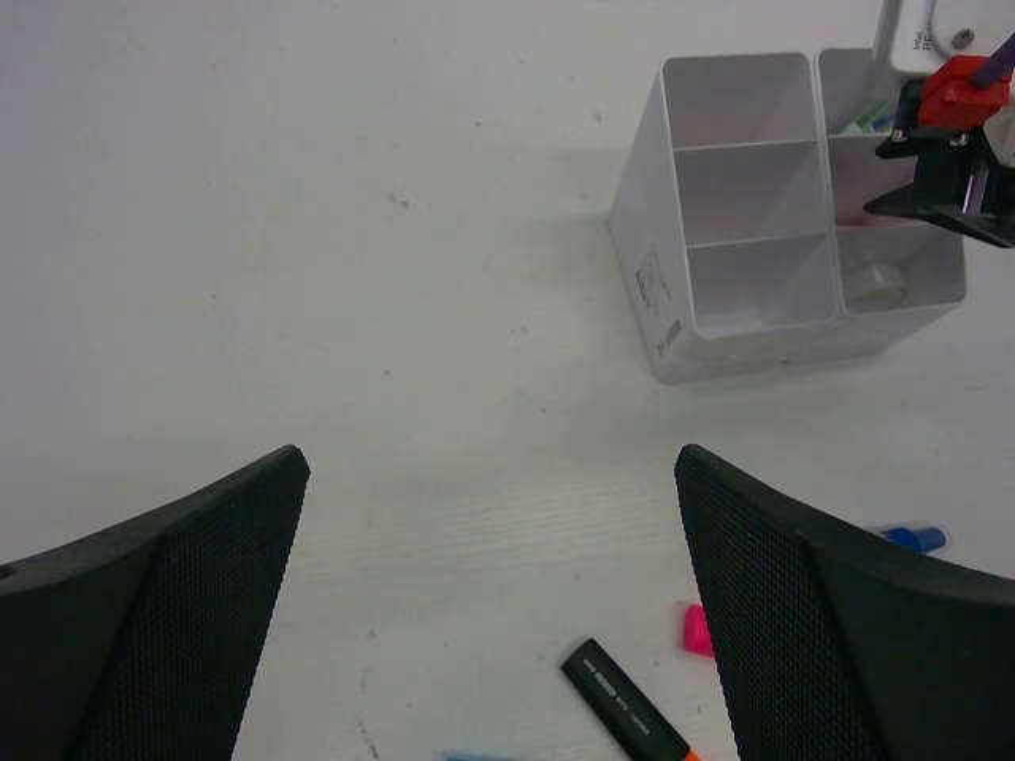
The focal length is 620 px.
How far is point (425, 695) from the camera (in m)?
0.323
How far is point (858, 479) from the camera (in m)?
0.402
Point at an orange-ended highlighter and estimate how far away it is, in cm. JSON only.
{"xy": [622, 706], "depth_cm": 31.9}
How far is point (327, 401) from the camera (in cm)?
37.9
